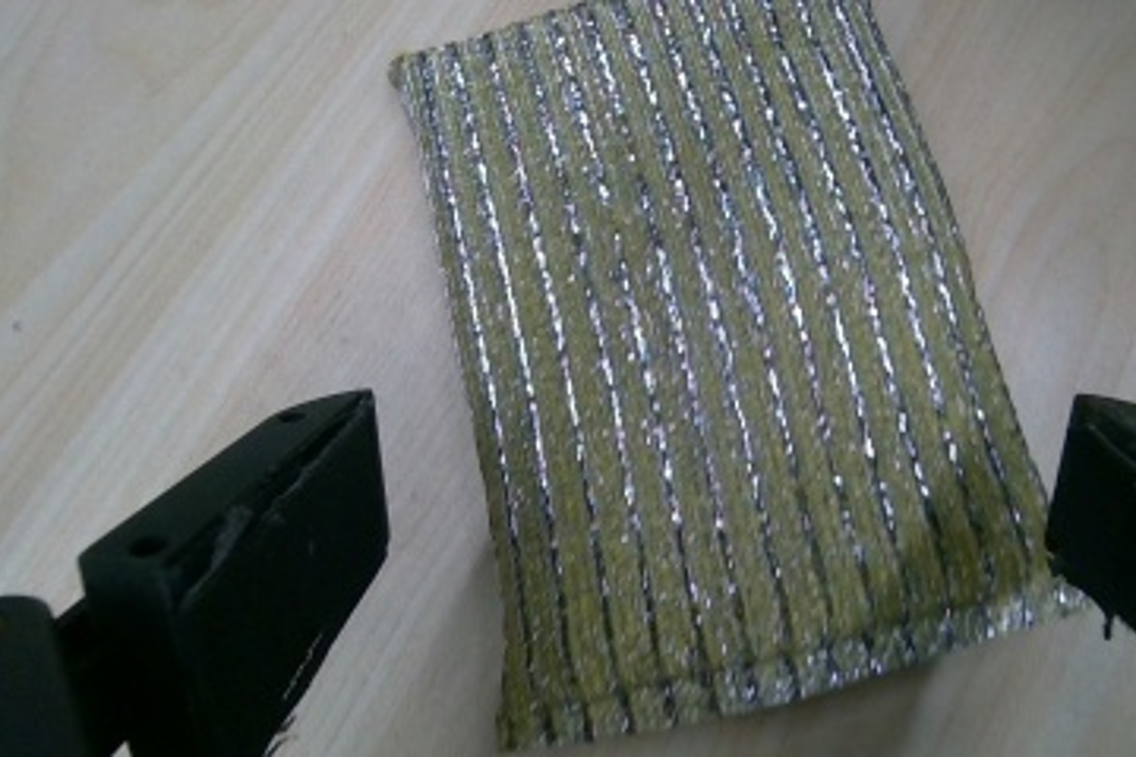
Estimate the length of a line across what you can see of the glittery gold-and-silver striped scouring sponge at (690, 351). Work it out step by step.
Actual span ≈ 9.1 cm
Opposite edges: (472, 394), (974, 297)
Span in the image = √((974 − 472)² + (394 − 297)²) = 511 px
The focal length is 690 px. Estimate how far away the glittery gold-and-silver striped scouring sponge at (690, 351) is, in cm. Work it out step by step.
Distance = focal length × actual span / span in the image = 690 × 9.1 / 511 = 12.3 cm
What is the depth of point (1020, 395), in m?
0.119
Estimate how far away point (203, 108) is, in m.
0.138
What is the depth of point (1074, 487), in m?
0.082
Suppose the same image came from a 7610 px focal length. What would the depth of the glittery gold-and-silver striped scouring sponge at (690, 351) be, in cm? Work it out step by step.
Distance = focal length × actual span / span in the image = 7610 × 9.1 / 511 = 135.5 cm
